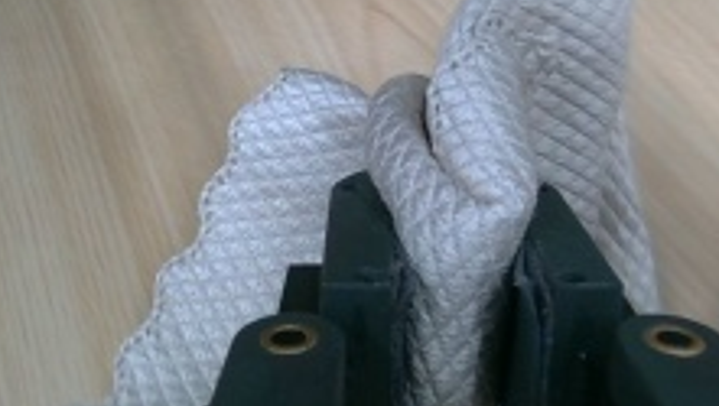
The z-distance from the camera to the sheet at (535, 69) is 0.090 m.
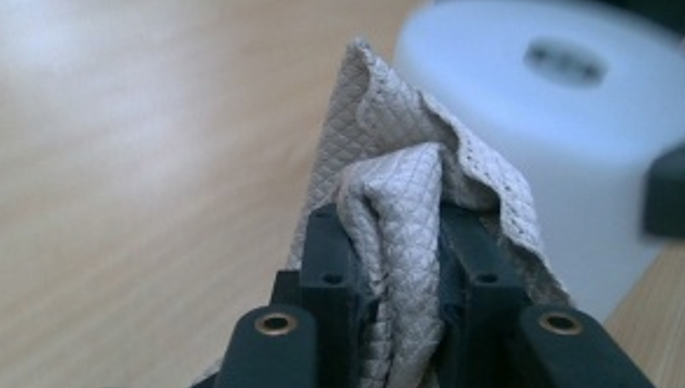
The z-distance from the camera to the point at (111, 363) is 0.176 m.
